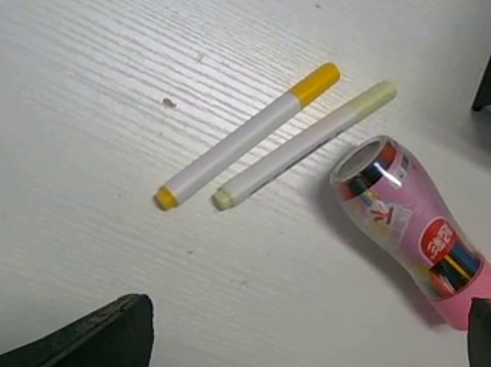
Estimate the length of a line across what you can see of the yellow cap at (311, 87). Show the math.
Real span ≈ 2.7 cm
Endpoints: (298, 97), (336, 69)
Span in pixels = √((336 - 298)² + (97 - 69)²) = 47 px
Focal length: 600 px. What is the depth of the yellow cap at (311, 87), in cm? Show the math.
Distance from the camera = focal length × real span / span in pixels = 600 × 2.7 / 47 = 34.5 cm
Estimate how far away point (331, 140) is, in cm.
34.8
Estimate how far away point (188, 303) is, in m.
0.325
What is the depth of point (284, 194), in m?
0.340
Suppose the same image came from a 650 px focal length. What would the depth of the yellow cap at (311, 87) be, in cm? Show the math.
Distance from the camera = focal length × real span / span in pixels = 650 × 2.7 / 47 = 37.3 cm
